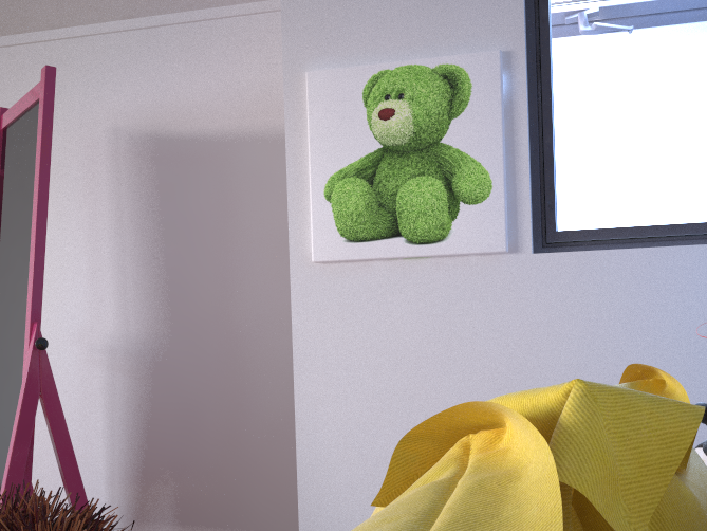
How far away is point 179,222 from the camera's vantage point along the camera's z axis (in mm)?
2690

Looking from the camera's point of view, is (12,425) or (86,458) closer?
(12,425)

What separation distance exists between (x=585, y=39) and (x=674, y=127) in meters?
0.28

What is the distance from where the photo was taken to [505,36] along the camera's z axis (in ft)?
6.89

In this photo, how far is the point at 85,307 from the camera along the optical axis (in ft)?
9.05

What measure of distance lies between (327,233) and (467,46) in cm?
52

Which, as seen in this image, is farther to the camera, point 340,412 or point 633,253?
point 340,412

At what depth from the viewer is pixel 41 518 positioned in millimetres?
431

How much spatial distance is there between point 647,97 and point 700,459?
1429mm

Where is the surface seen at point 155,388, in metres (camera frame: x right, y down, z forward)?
(-0.57, 0.36, 2.68)

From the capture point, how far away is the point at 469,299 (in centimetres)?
209

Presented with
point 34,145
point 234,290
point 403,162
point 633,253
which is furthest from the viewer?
point 234,290

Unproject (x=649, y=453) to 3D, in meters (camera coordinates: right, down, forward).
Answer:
(0.13, 0.08, 0.42)

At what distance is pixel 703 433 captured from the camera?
1.94 metres

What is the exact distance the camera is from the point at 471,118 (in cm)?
209

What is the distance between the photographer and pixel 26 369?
210 centimetres

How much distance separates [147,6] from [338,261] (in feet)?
3.40

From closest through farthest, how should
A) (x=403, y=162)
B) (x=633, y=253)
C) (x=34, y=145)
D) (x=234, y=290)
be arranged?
(x=633, y=253)
(x=403, y=162)
(x=34, y=145)
(x=234, y=290)

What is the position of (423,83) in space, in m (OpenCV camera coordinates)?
(0.16, -0.40, 2.13)

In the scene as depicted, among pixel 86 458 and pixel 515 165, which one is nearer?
pixel 515 165

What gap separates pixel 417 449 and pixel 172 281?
2244 millimetres

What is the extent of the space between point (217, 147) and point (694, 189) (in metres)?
1.30

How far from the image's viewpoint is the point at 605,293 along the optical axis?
2008 millimetres
